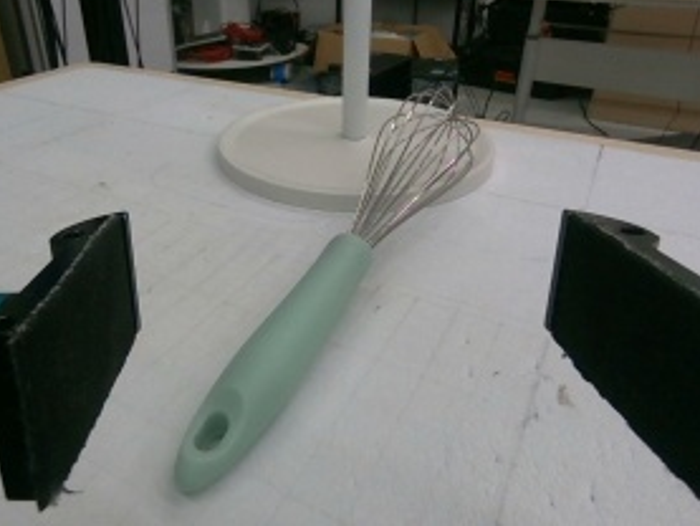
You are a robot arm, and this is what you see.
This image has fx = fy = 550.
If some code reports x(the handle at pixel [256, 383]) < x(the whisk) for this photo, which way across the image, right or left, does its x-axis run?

right

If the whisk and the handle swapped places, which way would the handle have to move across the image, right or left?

right

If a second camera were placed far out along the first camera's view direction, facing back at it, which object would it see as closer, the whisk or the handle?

the whisk

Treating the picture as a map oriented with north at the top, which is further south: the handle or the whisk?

the handle

